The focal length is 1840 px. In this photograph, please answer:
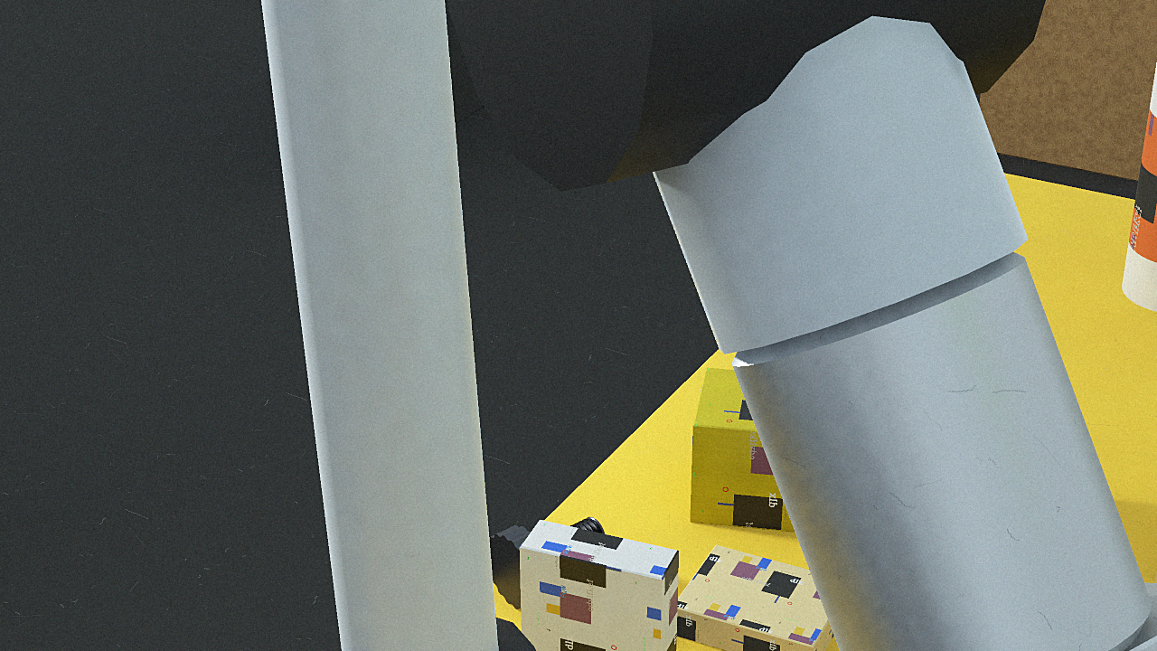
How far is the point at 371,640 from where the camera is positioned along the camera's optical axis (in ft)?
2.188

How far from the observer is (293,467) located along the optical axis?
103.06 inches

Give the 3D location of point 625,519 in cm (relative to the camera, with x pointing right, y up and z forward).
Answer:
(2.9, -12.3, 116.0)

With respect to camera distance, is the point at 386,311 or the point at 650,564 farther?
the point at 650,564

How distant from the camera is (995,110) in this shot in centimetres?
355.6

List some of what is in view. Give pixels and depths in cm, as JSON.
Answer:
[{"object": "box", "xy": [752, 605], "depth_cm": 104.7}]

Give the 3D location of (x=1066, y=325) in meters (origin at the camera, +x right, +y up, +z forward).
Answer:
(0.367, 0.000, 1.381)

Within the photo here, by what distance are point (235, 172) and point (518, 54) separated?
3275mm

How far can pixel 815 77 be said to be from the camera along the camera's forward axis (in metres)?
0.306

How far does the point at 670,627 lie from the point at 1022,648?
0.705m

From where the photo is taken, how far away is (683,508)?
1.170m

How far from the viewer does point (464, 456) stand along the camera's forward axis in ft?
2.119

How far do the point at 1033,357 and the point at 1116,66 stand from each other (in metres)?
3.251

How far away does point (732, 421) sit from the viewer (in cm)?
112.4

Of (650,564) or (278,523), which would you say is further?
(278,523)

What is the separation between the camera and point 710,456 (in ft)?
3.706

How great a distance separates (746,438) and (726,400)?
0.121 ft

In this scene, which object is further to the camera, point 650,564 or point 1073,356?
point 1073,356
